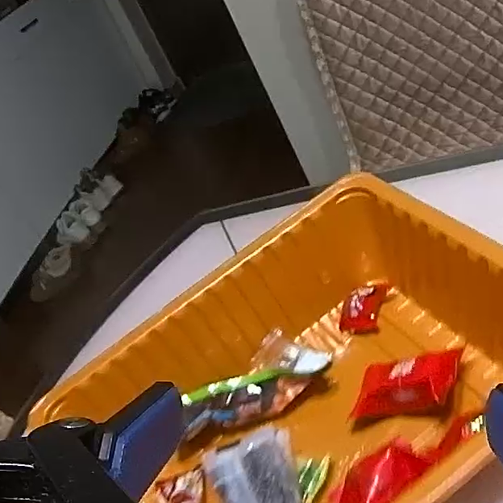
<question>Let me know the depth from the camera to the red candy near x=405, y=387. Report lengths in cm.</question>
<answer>It's roughly 30.8 cm from the lens.</answer>
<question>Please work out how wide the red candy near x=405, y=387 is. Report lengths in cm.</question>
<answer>My estimate is 2.9 cm.</answer>
